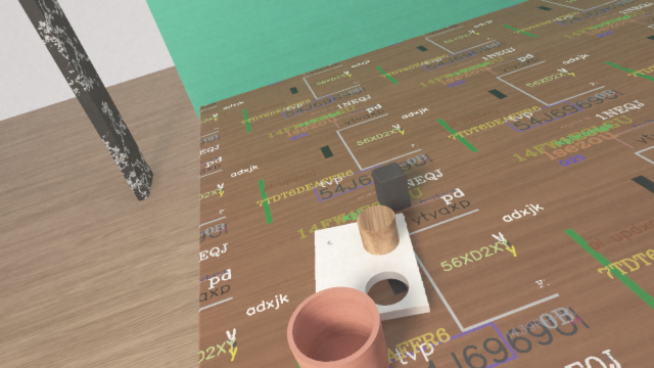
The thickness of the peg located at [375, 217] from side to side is 33 millimetres.
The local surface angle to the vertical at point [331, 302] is 1 deg.
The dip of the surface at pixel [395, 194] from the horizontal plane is 90 deg.
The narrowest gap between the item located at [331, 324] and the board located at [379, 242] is 9 millimetres.
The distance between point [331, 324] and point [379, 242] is 85 millimetres.
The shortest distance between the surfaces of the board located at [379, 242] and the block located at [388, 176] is 11 millimetres.
